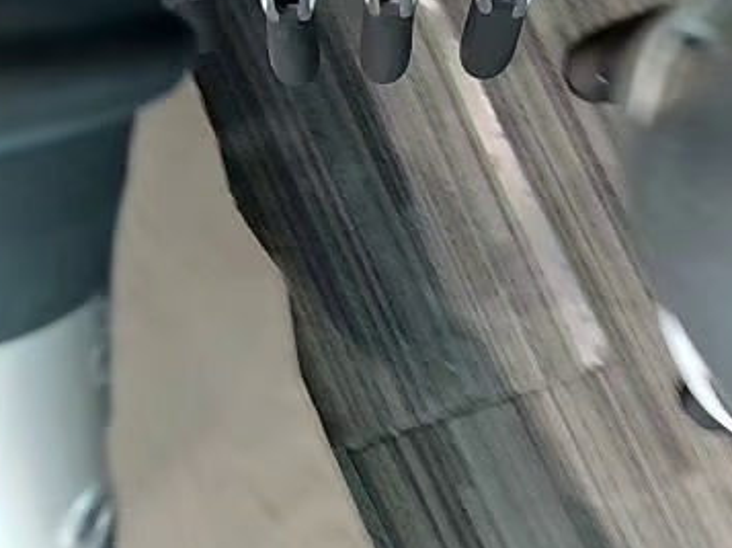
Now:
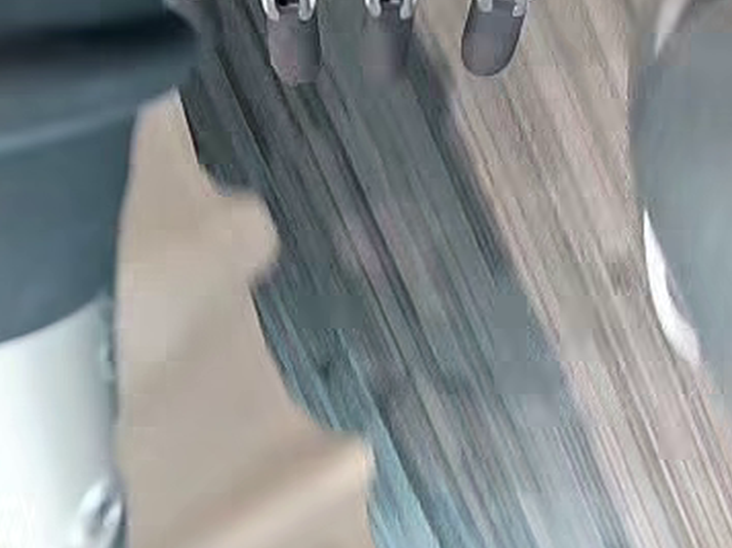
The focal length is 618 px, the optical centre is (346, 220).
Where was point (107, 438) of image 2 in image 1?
on the gripper
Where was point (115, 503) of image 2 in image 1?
on the gripper
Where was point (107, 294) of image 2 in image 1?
on the gripper
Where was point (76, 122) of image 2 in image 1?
on the gripper
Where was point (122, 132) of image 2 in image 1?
on the gripper
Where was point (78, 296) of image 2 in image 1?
on the gripper
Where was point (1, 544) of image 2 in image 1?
on the gripper
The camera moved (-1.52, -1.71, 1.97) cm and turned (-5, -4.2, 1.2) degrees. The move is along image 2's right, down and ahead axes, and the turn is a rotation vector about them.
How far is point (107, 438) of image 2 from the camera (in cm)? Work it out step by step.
Same point in image 1: it moves with the camera, so can't triangulate
Depth by eye ≈ 8.2 cm
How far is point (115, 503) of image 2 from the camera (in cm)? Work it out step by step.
Same point in image 1: it moves with the camera, so can't triangulate
Depth by eye ≈ 8.6 cm
